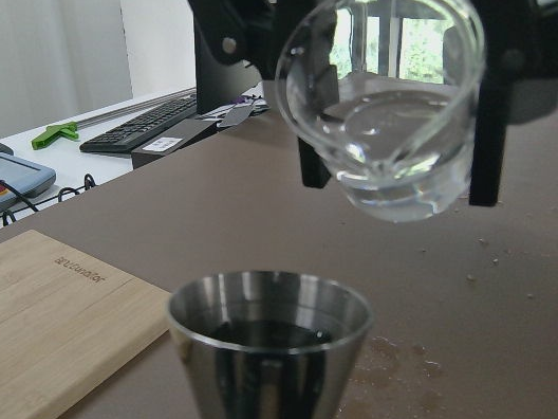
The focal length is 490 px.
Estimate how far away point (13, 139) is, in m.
1.297
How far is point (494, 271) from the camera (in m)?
0.468
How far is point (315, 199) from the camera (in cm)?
63.0
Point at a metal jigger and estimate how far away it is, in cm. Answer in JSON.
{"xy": [265, 351], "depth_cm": 10.1}
